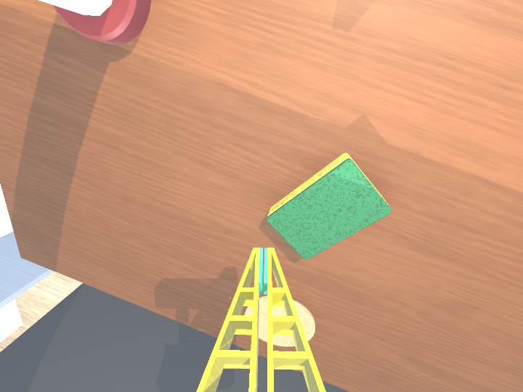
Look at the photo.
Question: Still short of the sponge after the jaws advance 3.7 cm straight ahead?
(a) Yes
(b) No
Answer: a

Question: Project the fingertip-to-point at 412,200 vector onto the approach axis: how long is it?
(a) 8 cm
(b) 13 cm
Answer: a

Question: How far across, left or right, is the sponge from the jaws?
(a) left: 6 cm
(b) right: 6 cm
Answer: b

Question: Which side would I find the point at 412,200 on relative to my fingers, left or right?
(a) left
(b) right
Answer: b

